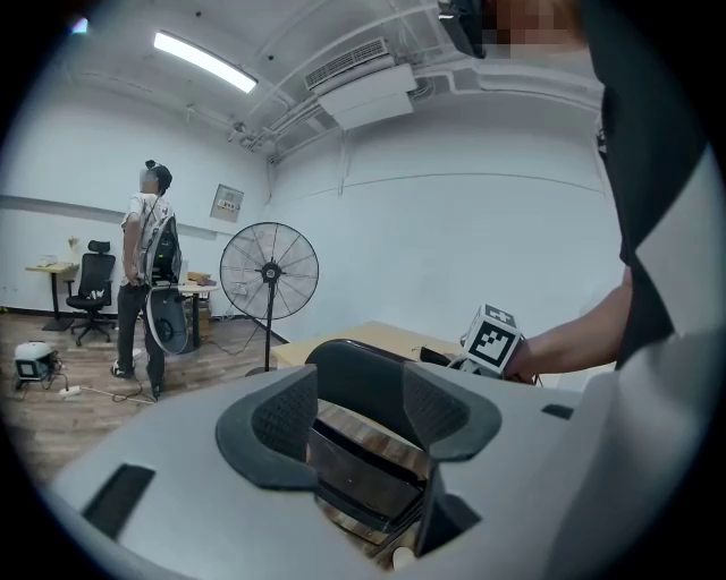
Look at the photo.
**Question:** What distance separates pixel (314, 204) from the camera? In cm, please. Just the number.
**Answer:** 220.0

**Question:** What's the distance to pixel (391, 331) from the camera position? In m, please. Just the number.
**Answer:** 1.353

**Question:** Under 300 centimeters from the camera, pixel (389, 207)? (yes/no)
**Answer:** Yes.

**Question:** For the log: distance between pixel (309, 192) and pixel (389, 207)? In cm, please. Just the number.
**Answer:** 138.1

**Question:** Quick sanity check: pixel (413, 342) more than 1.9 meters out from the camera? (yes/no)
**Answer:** No.

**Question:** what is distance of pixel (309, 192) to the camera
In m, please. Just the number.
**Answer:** 2.289

